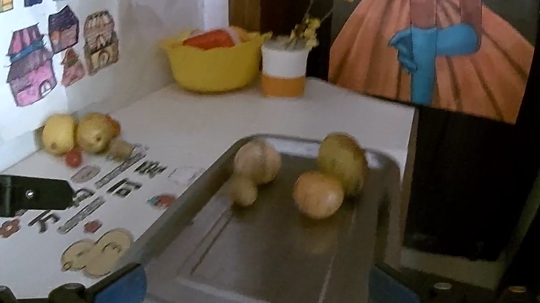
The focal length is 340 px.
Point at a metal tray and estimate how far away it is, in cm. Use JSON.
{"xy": [267, 272], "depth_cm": 27.0}
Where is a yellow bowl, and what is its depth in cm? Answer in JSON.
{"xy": [224, 69], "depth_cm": 58.4}
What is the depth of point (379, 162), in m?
0.40
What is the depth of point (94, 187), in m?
0.37
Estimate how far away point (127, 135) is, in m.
0.49
